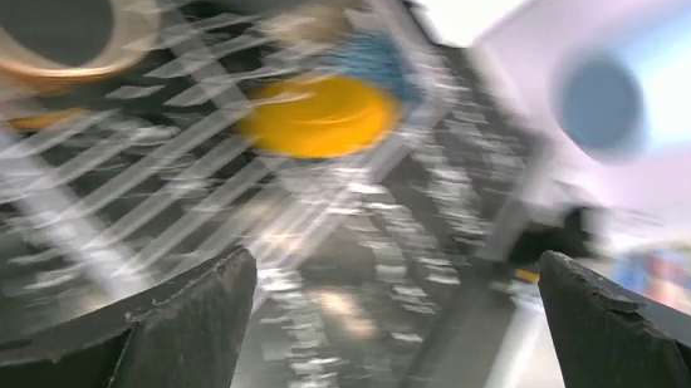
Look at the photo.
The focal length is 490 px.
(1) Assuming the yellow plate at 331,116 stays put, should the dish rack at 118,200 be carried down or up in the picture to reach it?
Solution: up
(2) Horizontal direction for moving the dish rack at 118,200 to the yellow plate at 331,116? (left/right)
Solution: right
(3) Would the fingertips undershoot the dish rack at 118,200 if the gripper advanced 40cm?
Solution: nope
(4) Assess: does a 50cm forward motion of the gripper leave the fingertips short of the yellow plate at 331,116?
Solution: nope
